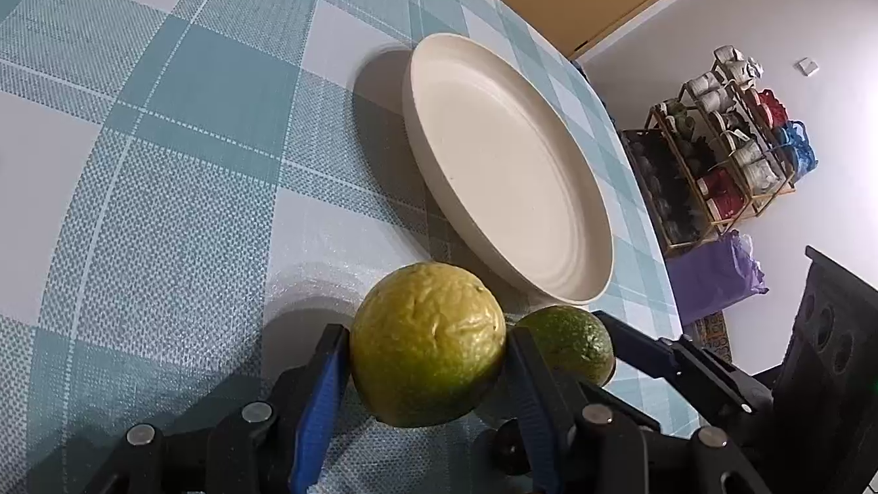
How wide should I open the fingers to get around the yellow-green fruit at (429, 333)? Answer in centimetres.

4.3 cm

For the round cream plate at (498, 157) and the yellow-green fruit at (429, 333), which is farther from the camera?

The round cream plate

